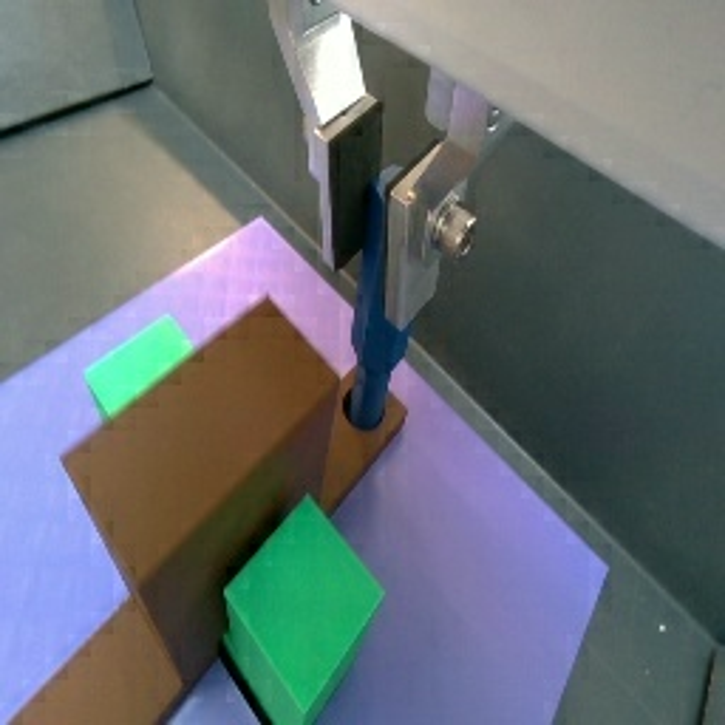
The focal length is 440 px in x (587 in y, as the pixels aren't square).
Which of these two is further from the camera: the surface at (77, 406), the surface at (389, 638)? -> That's the surface at (77, 406).
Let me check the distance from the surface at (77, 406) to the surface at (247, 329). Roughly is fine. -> About 11 centimetres apart.
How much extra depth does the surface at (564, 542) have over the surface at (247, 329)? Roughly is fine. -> It's 7 centimetres farther away.
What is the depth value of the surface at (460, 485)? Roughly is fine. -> Estimated at 20 centimetres.
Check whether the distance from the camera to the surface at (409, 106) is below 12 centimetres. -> Nope.
